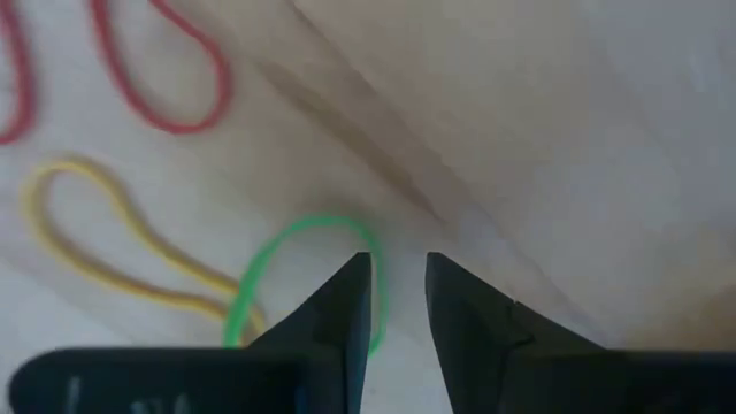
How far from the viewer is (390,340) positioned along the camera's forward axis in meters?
0.129

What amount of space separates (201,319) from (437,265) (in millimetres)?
84

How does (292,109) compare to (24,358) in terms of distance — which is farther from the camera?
(24,358)

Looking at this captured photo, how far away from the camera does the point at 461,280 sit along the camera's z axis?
0.080 meters

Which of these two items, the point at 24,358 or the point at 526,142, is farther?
the point at 24,358

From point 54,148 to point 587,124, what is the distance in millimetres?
145

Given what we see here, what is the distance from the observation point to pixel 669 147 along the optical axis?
102 millimetres

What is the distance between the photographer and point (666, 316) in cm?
12.5

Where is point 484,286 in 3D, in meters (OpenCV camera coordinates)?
(0.024, 0.017, 0.077)

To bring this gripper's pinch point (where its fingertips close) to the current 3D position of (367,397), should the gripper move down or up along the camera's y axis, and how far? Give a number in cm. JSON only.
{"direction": "down", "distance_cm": 5.2}

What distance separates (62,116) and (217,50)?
4.6cm

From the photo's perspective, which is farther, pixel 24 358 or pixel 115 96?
pixel 24 358

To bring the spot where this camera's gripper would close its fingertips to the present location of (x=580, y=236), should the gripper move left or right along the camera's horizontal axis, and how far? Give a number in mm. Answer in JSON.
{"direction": "right", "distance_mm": 54}

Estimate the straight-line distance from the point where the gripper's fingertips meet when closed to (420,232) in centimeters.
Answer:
1.2

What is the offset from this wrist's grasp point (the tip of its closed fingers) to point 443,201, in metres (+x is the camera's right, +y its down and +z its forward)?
(0.011, -0.020, -0.001)

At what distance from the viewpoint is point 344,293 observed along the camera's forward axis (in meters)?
0.072

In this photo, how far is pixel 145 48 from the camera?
9.1cm

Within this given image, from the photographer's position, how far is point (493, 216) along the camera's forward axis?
0.110m

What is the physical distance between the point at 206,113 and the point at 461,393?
90 millimetres

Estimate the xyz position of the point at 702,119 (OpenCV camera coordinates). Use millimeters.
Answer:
(90, -23, 99)

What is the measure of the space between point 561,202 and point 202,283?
11.3cm

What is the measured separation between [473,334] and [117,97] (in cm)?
10.2

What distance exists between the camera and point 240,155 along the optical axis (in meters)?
0.102

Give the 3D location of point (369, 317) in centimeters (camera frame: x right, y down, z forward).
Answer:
(0.0, 1.9, 6.3)

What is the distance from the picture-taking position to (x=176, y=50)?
0.091 m
